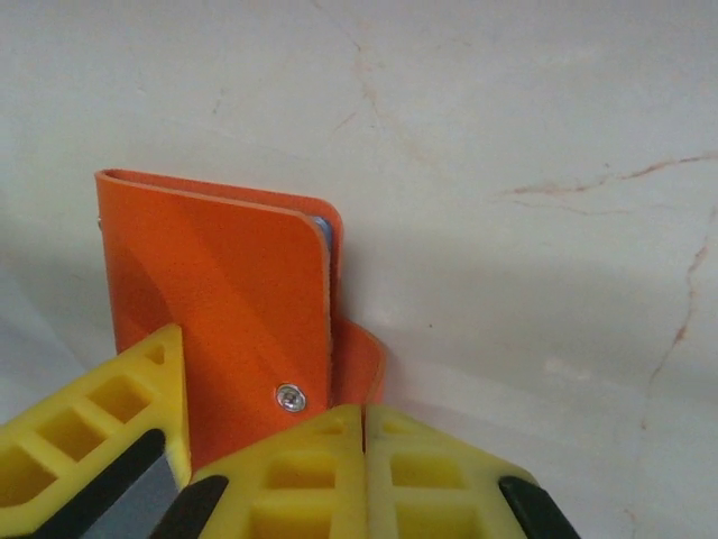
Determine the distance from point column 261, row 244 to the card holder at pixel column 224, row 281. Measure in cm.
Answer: 1.5
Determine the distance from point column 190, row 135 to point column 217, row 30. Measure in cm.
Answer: 2.6
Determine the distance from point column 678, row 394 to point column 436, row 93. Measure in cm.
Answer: 8.2
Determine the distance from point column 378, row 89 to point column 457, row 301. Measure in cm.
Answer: 5.1
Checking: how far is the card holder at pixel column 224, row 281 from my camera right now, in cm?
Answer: 10.9
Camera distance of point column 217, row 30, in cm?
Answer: 10.4
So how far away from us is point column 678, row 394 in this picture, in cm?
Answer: 9.3
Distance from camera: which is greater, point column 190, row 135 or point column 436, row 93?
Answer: point column 190, row 135
